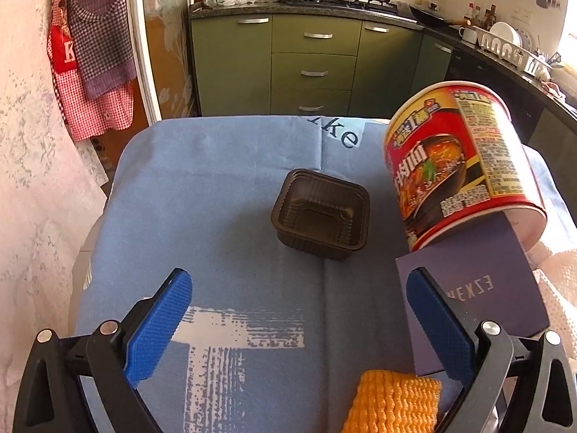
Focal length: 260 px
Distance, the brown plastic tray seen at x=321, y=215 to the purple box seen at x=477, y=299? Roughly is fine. 6 inches
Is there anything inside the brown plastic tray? No, the brown plastic tray looks empty.
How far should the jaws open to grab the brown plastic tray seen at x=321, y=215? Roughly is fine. Around 3 inches, I'd say.
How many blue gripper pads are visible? Two blue pads.
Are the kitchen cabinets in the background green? Yes, the cabinets in the background are green.
